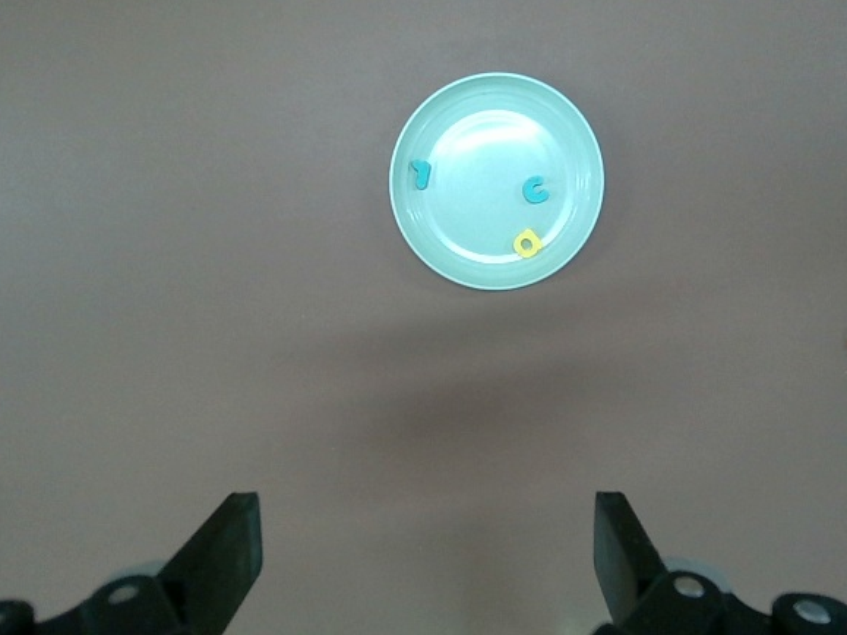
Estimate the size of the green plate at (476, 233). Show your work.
Physical size ~ 19.9 cm
Opposite edges: (496, 72), (496, 290)
Size in pixels = 290 - 72 = 218 px
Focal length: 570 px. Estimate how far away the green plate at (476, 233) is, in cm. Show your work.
Distance from the camera = focal length * physical size / size in pixels = 570 * 19.9 / 218 = 52.0 cm
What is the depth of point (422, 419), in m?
0.59
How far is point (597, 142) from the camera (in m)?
0.51
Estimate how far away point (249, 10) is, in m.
0.52
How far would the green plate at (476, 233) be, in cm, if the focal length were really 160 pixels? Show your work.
Distance from the camera = focal length * physical size / size in pixels = 160 * 19.9 / 218 = 14.6 cm
